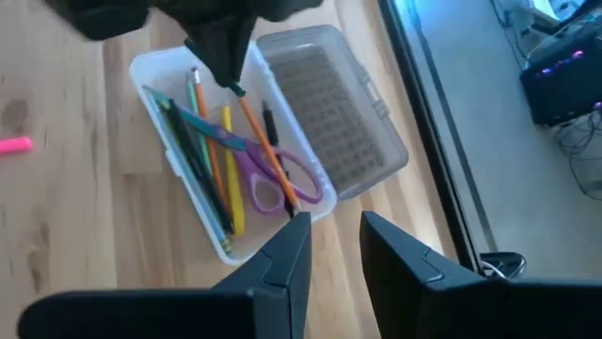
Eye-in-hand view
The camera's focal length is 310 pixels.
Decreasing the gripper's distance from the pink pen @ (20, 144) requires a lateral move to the left.
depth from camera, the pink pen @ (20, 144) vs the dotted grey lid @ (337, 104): closer
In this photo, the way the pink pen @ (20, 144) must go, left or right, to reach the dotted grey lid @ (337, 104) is right.
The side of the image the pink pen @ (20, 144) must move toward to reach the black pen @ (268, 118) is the right.
